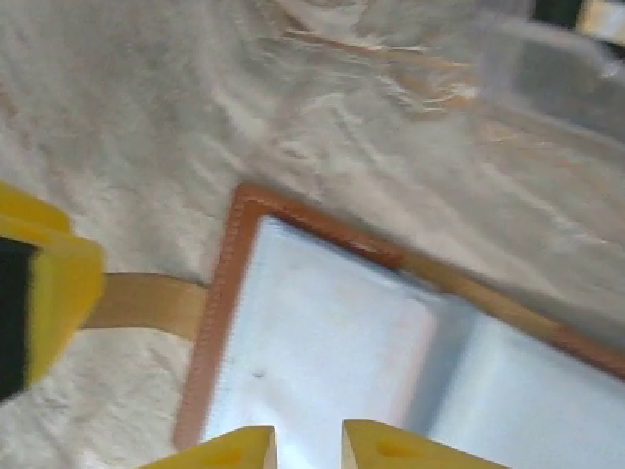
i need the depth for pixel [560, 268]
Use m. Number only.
0.150

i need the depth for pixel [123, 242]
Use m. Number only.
0.222

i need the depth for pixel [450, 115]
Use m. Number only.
0.158

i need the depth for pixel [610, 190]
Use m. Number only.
0.142

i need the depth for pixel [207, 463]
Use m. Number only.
0.077

